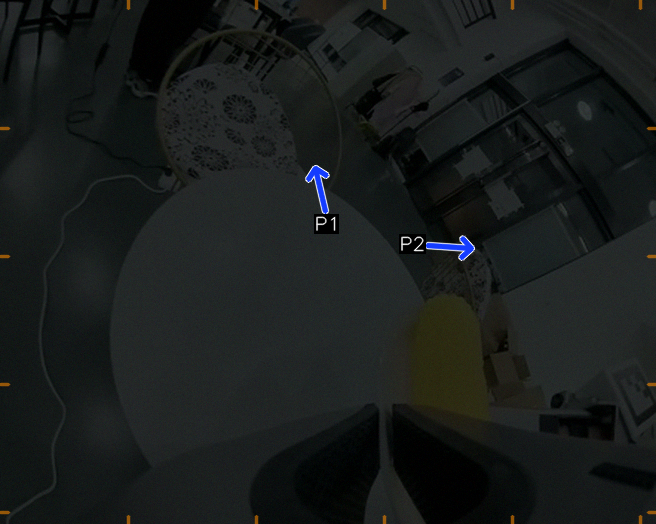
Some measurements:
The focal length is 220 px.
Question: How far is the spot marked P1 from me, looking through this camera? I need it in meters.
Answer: About 2.24 m.

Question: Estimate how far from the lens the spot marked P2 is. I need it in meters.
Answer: 0.73 m.

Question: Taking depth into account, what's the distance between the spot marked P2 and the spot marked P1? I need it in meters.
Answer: Around 1.87 m, point to point.

